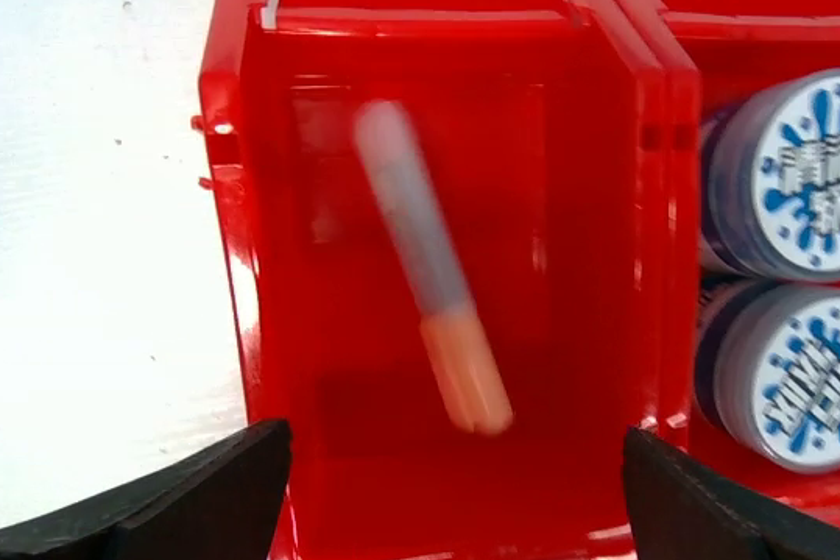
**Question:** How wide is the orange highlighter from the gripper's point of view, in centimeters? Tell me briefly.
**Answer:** 2.0cm wide.

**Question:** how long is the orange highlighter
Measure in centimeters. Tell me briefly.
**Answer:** About 12.9cm, I think.

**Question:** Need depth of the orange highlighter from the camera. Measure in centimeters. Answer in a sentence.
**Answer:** The camera is 23.6cm from the orange highlighter.

